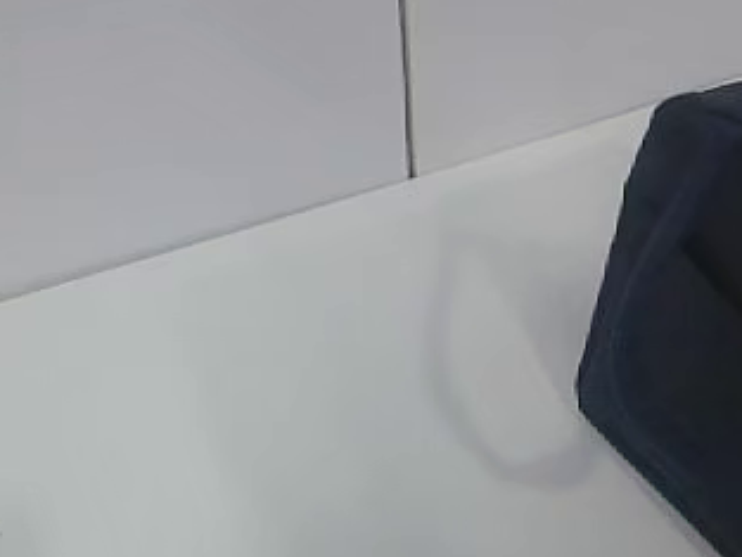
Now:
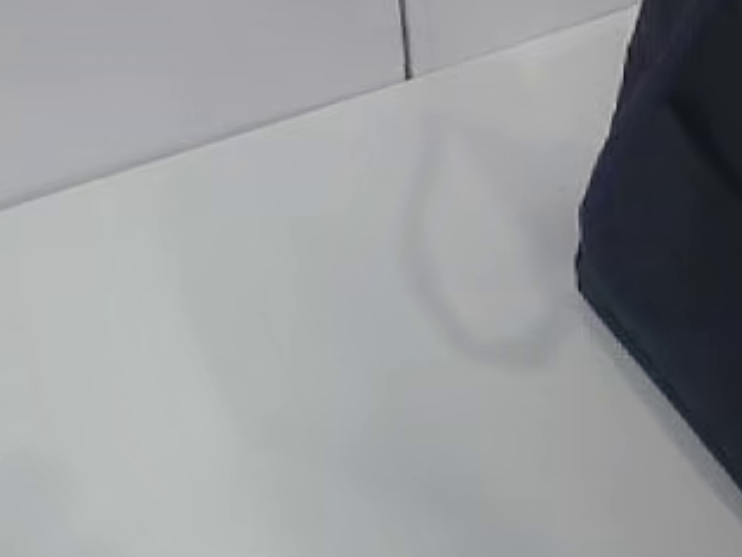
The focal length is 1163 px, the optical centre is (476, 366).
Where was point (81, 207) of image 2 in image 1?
[99, 300]
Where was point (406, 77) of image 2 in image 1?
[410, 175]
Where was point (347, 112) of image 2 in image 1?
[357, 212]
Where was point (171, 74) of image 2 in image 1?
[191, 176]
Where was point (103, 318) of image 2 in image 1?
[116, 409]
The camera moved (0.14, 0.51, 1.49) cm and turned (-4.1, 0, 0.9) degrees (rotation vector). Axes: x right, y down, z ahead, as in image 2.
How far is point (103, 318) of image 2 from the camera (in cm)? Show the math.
Same point in image 1: (116, 409)
Lens distortion: small
With the camera's turn undone = (116, 409) rotated by (4.1, 0, -0.9) degrees = (116, 331)
Disparity in x = 116 - 103 = 13 px
Pixels from centre = 116 - 476 = -360 px
Depth = (focal length * move right - pixels from centre * move ahead) / disparity = (1163 * 0.14 - (-360) * 1.49) / 13 = (162.82 - (-536.4)) / 13 = 699.22 / 13 = 53.8 cm
